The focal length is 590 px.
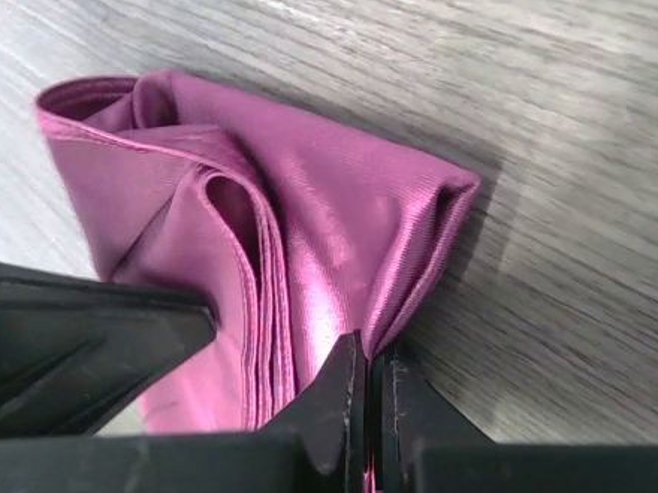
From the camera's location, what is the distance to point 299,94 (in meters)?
0.151

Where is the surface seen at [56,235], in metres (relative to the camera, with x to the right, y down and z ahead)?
(-0.144, -0.005, 0.327)

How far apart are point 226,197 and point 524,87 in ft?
0.304

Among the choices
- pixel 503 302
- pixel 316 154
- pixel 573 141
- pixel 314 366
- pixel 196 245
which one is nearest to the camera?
pixel 573 141

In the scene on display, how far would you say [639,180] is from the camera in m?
0.093

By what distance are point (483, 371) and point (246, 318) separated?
0.270 ft

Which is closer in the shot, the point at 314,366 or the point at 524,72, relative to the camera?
the point at 524,72

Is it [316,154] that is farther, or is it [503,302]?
[316,154]

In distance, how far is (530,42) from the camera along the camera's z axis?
0.102 m

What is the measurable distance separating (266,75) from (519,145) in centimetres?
7.7

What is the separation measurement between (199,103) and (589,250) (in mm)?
119

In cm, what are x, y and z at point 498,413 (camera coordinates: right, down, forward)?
(3.9, 3.8, 12.9)

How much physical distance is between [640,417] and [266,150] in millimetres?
109

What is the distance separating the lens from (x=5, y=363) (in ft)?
0.573

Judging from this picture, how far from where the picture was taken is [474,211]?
12.0cm

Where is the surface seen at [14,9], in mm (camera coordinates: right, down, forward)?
(-137, -103, 276)

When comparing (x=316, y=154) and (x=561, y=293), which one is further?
(x=316, y=154)

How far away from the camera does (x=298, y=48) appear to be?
14.7 cm

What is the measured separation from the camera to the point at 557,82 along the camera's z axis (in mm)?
100

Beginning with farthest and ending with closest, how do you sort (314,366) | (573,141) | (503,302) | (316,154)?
(314,366)
(316,154)
(503,302)
(573,141)

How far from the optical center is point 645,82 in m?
0.089

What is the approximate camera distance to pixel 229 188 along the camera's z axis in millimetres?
169

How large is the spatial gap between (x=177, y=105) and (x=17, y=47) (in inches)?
5.89
